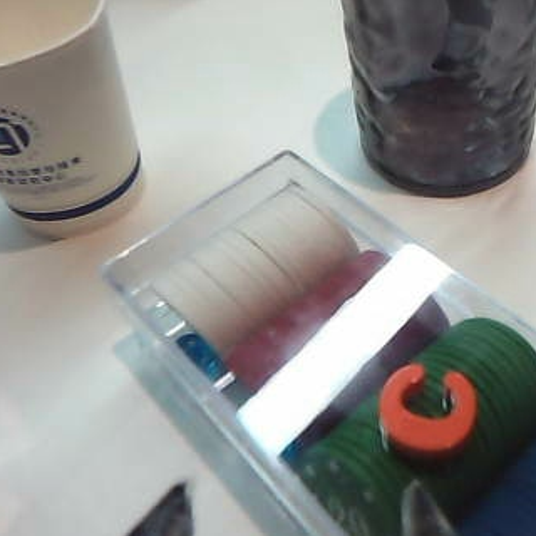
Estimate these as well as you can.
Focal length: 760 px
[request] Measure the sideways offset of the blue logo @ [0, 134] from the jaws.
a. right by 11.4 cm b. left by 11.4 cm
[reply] b.
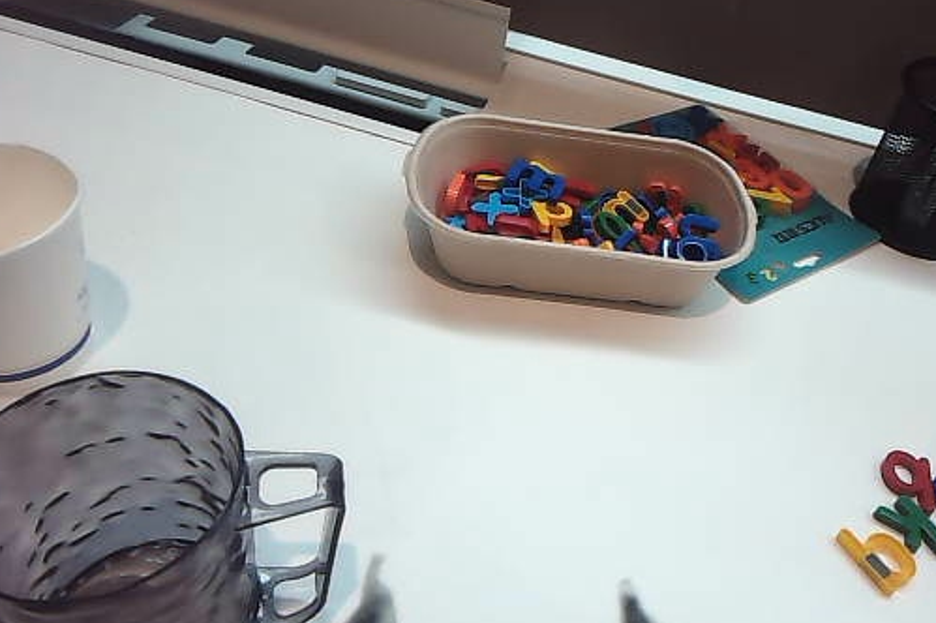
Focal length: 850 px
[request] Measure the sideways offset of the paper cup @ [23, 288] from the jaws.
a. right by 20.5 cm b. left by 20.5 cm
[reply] b.
